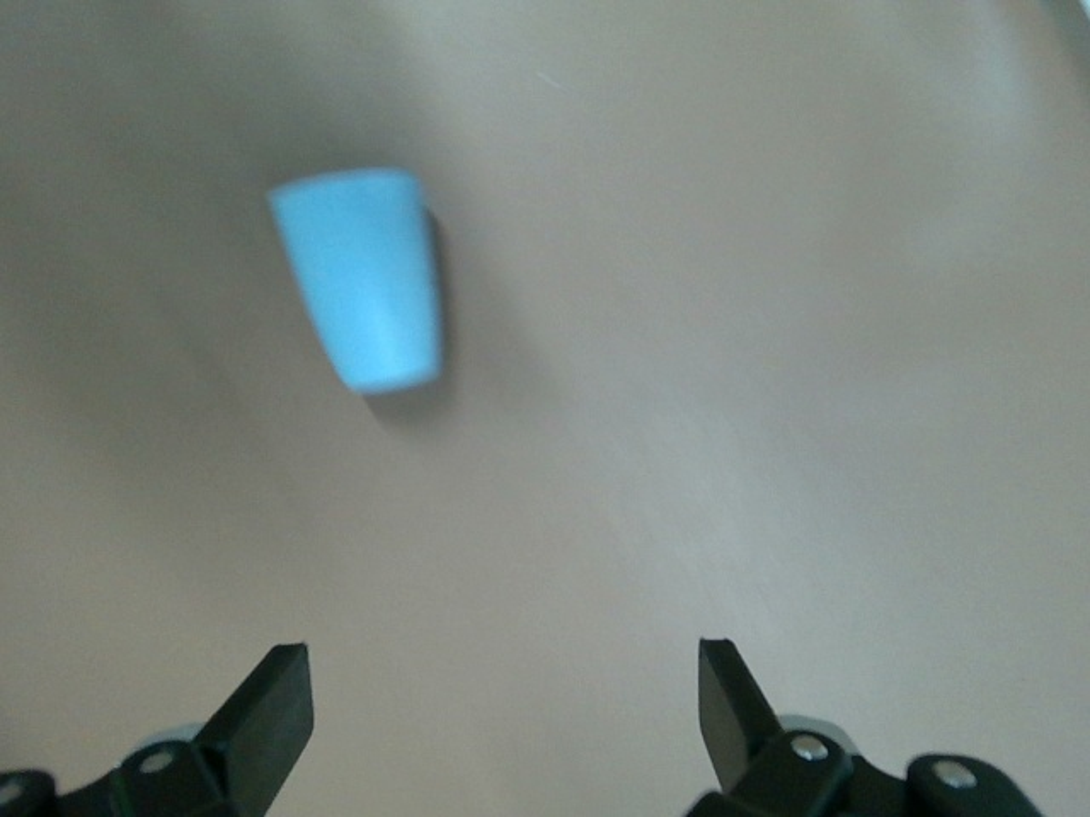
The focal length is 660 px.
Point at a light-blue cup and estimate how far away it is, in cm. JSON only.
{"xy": [353, 228], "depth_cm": 32.1}
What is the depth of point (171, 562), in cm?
41.5
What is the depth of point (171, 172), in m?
0.374
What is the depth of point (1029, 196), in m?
0.377
